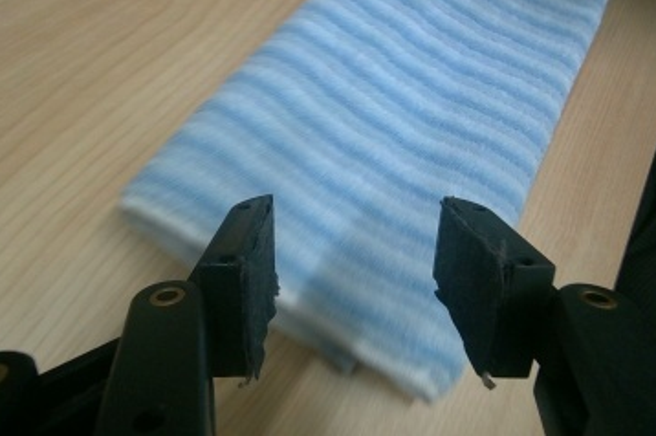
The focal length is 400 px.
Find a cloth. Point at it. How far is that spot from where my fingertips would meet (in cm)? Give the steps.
Where the fingertips would meet: pixel (356, 239), depth: about 11.2 cm
Cloth: pixel (409, 169), depth: about 17.5 cm
Ahead = object depth - fingertip depth = 17.5 - 11.2 = 6.3 cm
Right of the fingertips: about 2.9 cm
Down from the fingertips: about -2.7 cm
Total distance = sqrt(ahead^2 + right^2 + down^2) = sqrt(6.3^2 + 2.9^2 + (-2.7)^2) = 7.4 cm
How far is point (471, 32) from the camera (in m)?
0.221
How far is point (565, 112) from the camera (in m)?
0.220
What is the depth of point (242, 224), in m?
0.087
